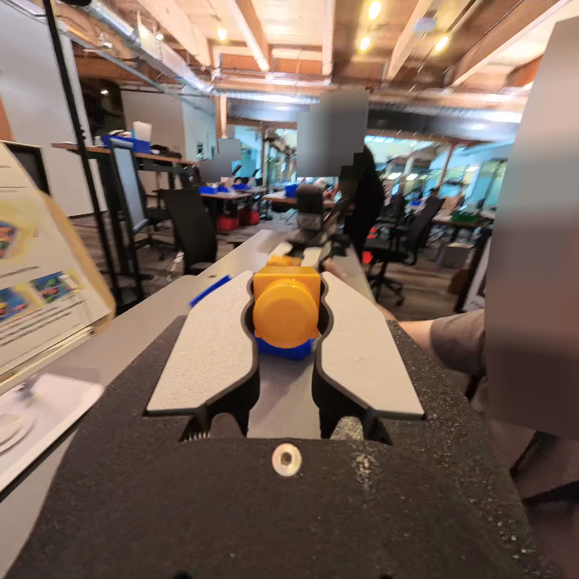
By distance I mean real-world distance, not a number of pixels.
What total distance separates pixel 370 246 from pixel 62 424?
7.918 ft

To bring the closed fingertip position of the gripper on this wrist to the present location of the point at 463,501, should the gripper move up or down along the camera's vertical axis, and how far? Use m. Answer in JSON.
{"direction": "down", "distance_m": 0.047}

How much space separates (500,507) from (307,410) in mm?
439

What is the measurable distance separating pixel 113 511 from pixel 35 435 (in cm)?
49.5

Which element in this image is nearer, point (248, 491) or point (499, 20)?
point (248, 491)

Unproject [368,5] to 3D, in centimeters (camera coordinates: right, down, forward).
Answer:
(111.8, -400.6, 343.1)

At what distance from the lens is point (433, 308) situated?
2.58 metres

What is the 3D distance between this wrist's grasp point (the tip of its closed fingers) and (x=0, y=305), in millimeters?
377

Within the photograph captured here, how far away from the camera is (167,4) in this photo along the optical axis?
12.088 ft

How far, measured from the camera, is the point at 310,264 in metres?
0.36

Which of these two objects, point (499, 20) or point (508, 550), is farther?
point (499, 20)

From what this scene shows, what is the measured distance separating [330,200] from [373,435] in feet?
6.56

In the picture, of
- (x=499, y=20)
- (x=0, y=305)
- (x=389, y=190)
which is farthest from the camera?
(x=499, y=20)

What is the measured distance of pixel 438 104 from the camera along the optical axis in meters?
4.83

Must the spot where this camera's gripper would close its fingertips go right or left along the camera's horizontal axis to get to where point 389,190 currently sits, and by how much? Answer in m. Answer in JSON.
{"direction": "right", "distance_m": 1.195}

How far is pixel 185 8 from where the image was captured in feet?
12.92

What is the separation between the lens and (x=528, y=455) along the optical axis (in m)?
0.33

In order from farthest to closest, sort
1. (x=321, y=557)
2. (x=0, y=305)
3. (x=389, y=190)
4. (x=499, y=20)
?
(x=499, y=20) → (x=389, y=190) → (x=0, y=305) → (x=321, y=557)

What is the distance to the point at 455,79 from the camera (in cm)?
447.8

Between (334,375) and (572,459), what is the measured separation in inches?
16.58

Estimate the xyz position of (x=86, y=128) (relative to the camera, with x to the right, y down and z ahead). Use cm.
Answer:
(-380.8, -302.2, 455.4)

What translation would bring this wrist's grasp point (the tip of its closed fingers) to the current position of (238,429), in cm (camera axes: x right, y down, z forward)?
(-1.1, 4.1, -8.6)

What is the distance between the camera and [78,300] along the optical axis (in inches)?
14.73

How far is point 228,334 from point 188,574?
0.06 metres

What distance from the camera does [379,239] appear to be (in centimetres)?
272.4

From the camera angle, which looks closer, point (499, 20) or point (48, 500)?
point (48, 500)

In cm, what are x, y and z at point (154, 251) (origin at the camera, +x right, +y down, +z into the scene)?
(-184.3, -52.0, 331.0)
